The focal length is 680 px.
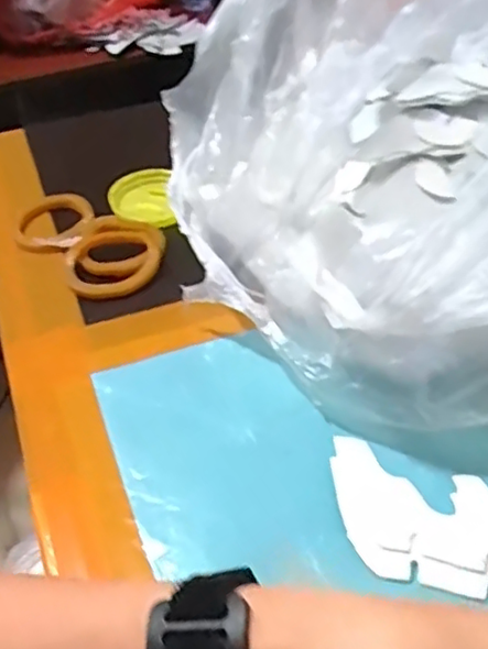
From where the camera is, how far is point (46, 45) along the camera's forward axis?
1.211 metres

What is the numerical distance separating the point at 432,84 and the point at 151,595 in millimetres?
365

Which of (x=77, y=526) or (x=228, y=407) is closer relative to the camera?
(x=77, y=526)

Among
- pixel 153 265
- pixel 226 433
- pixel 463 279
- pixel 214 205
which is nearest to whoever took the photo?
pixel 463 279

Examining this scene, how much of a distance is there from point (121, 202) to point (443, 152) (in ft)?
0.790

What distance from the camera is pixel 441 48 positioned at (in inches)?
13.32

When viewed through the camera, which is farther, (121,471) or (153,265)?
(153,265)

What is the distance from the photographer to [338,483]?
33.8 cm

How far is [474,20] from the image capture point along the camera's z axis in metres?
0.342

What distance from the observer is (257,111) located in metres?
0.453

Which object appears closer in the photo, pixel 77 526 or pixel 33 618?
pixel 33 618

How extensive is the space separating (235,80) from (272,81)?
2.6 centimetres

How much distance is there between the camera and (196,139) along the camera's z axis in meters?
0.451

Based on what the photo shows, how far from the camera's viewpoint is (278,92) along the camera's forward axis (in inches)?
17.62

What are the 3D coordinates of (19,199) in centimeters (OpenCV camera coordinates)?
(-17.3, -9.6, 51.6)

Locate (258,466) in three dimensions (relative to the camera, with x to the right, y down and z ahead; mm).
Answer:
(7, 73, 346)

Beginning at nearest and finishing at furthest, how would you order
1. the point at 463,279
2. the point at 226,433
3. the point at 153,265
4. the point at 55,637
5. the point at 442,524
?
the point at 55,637 < the point at 463,279 < the point at 442,524 < the point at 226,433 < the point at 153,265

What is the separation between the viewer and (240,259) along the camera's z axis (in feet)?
1.311

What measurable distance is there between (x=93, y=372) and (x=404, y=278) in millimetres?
196

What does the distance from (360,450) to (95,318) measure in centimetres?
18.9

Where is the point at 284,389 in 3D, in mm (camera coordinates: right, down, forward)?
(22, 37, 380)

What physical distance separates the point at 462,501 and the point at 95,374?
211 millimetres

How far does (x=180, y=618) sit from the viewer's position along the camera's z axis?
8.69 inches
